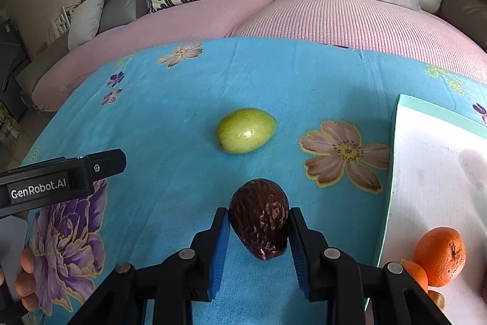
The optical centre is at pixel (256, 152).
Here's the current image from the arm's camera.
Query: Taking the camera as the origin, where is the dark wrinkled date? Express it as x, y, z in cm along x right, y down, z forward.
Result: [0.2, 3.7, 10.3]
